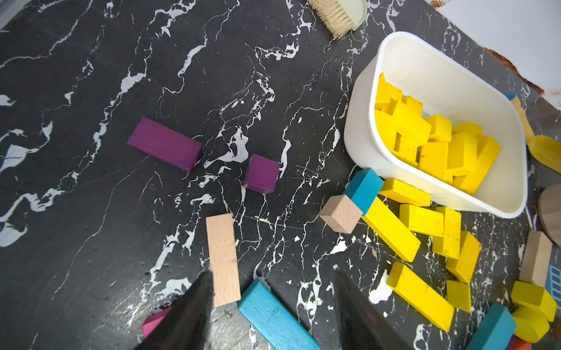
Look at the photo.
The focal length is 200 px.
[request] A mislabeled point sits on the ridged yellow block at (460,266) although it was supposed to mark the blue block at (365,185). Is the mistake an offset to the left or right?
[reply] right
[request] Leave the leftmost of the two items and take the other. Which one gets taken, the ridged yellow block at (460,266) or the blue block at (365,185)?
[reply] the ridged yellow block
